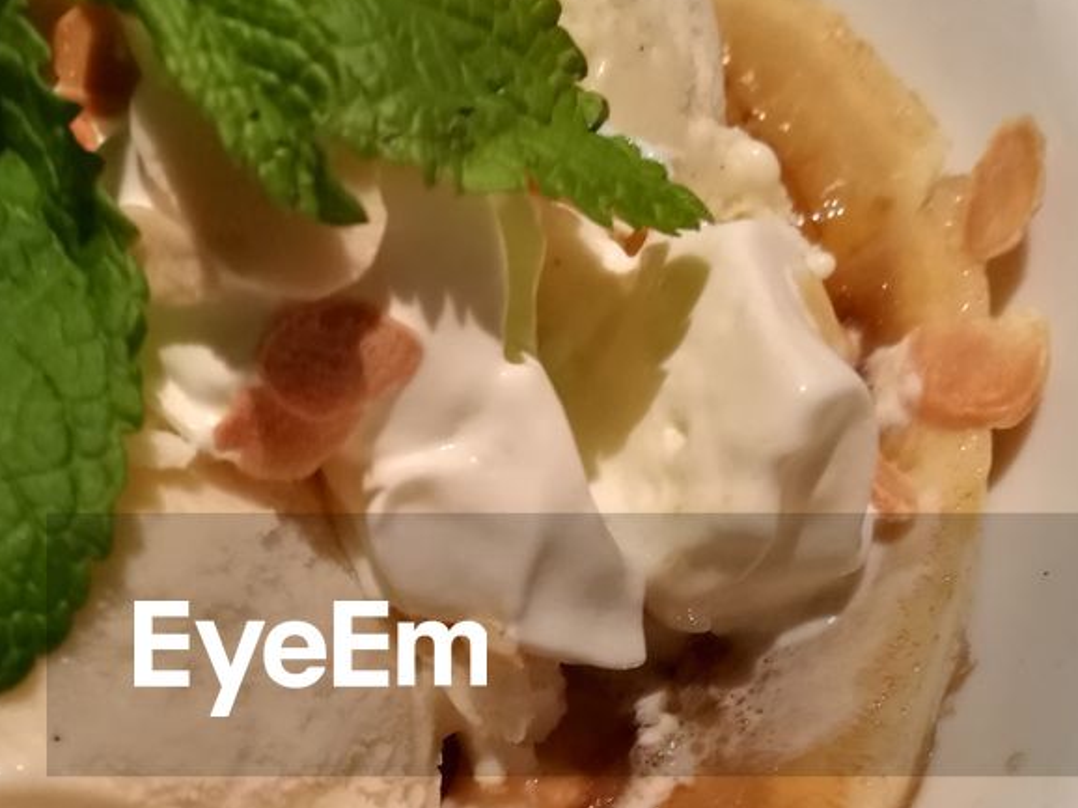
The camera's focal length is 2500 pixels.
How much jaw opening does the nut piece at 1004,191 require?

0.6 cm.

Checking: how far is the sliced almond at 314,387 from my camera right now?

17.1 cm.

Ignore everything else; how wide is the sliced almond at 314,387?

0.9 cm.

Please tell me how long the nut piece at 1004,191 is.

1.2 cm.

